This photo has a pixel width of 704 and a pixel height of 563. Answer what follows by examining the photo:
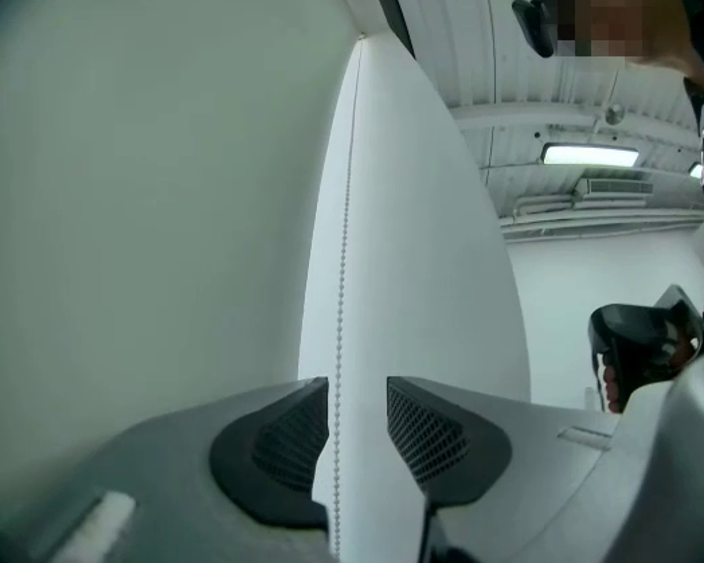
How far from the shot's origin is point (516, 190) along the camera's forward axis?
1.800m

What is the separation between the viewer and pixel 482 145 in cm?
144.9

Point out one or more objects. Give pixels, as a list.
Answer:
- bead chain [340, 323]

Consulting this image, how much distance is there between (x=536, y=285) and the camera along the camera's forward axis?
6.234ft

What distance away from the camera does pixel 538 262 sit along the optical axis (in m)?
1.945

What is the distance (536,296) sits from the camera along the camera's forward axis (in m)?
1.875

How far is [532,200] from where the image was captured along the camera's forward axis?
69.91 inches

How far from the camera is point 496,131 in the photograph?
1283 millimetres

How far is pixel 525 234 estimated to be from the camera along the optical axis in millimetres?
2011
